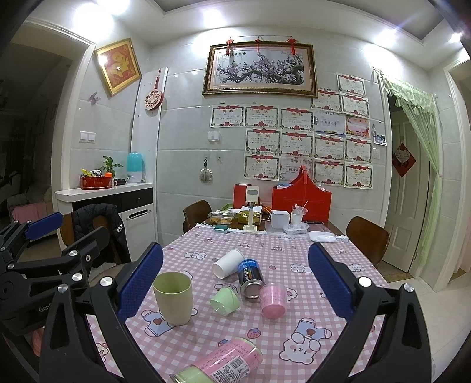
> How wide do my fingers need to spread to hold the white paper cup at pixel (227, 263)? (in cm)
6.4 cm
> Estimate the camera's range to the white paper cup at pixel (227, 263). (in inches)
20.0 in
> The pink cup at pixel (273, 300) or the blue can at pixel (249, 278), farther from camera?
the blue can
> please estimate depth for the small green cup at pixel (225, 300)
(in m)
0.341 m
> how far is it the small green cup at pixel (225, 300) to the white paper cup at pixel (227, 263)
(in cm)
16.8 cm
